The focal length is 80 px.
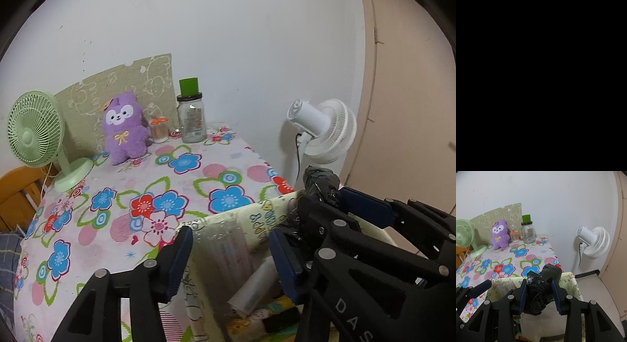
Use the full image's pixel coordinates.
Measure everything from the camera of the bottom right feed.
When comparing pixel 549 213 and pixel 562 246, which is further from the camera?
pixel 562 246

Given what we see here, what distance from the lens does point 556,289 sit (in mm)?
91

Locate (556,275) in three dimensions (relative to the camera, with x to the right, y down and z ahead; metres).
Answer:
(0.025, 0.030, 0.130)

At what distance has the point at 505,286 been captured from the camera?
0.550ft

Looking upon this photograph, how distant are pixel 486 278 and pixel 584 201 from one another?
2.880 feet

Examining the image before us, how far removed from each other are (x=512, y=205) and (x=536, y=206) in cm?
18.1

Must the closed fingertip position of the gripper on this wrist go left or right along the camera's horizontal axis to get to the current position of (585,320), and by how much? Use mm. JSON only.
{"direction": "right", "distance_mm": 49}

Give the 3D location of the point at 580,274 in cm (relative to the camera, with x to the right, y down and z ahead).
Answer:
(57.9, 26.5, 109.5)

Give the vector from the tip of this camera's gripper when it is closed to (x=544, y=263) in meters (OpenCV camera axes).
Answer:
(0.016, -0.014, 0.232)

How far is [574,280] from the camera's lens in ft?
0.512

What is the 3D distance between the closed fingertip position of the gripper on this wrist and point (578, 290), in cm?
7.6

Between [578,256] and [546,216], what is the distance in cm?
55.6

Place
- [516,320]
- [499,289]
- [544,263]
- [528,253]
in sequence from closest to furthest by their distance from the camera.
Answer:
[516,320], [499,289], [544,263], [528,253]

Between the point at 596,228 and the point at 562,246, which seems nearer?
the point at 596,228

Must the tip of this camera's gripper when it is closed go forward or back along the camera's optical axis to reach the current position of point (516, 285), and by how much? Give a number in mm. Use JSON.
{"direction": "forward", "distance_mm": 46}

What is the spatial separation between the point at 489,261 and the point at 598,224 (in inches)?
39.03

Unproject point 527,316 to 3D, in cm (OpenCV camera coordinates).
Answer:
(-2.5, 10.7, 11.5)

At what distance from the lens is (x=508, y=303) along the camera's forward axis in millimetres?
63

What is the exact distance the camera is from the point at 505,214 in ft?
1.699

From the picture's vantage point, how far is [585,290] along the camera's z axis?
95.9 centimetres

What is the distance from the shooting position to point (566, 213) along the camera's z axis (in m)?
0.575

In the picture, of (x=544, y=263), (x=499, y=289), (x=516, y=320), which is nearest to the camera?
(x=516, y=320)

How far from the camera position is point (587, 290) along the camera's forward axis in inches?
37.37

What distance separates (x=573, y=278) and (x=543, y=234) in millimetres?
547

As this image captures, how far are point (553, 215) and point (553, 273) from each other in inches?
22.54

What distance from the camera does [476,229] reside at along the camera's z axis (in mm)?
514

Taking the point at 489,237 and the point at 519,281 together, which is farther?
the point at 489,237
